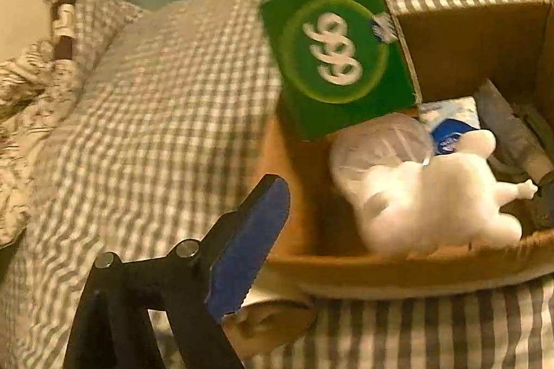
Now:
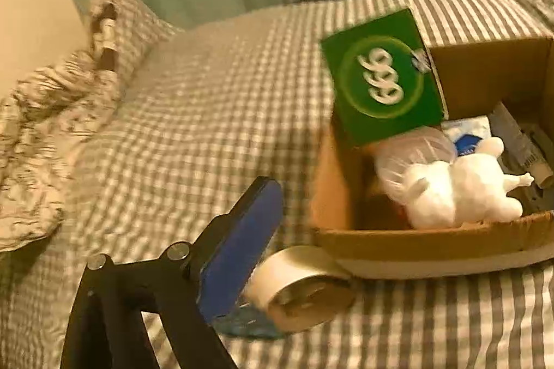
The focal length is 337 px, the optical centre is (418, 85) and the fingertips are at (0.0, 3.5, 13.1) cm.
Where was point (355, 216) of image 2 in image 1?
[312, 223]
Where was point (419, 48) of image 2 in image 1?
[382, 12]
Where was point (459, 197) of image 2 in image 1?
[437, 211]
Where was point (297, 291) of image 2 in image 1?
[252, 312]
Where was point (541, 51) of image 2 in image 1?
[536, 18]
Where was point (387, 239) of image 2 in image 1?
[349, 266]
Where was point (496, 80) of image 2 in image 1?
[481, 53]
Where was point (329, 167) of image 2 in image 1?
[273, 164]
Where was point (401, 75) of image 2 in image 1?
[359, 47]
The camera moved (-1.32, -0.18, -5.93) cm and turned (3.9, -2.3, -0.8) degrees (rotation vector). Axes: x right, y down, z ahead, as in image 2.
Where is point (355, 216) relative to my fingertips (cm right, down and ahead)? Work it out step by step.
In image 1: (312, 223)
Lens distortion: too large to triangulate
Estimated depth: about 28.4 cm
Right of the camera: about -5.6 cm
Down from the camera: about 11.8 cm
From the fingertips = (right, down, depth) - fingertips = (-5.6, 11.8, 28.4) - (0.0, 3.5, 13.1) = (-5.6, 8.3, 15.3) cm
Between the fingers? no
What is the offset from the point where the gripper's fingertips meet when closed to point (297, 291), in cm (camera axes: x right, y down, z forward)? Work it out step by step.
In image 1: (252, 312)
Lens distortion: too large to triangulate
Estimated depth: about 21.7 cm
Right of the camera: about -9.5 cm
Down from the camera: about 16.3 cm
From the fingertips = (right, down, depth) - fingertips = (-9.5, 16.3, 21.7) - (0.0, 3.5, 13.1) = (-9.5, 12.8, 8.6) cm
Between the fingers? no
